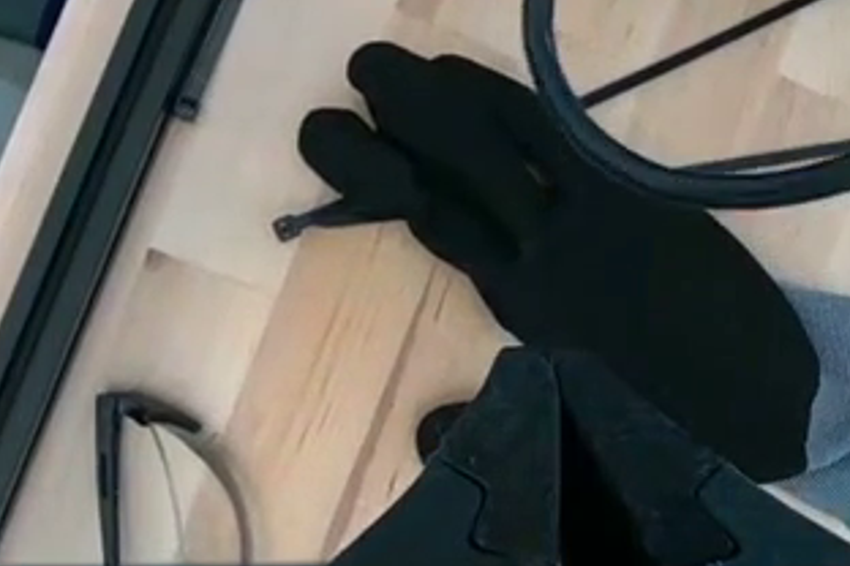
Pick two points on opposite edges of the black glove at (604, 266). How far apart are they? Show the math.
Physical size ≈ 18.2 cm
Endpoints: (370, 114), (811, 401)
Size in the image = √((811 - 370)² + (401 - 114)²) = 526 px
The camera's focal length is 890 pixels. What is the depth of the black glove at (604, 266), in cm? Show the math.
Depth = focal length · physical size / size in the image = 890 · 18.2 / 526 = 30.8 cm
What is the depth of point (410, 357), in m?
0.30
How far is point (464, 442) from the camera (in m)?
0.08
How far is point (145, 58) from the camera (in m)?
0.28
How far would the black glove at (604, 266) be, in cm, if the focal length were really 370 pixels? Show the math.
Depth = focal length · physical size / size in the image = 370 · 18.2 / 526 = 12.8 cm
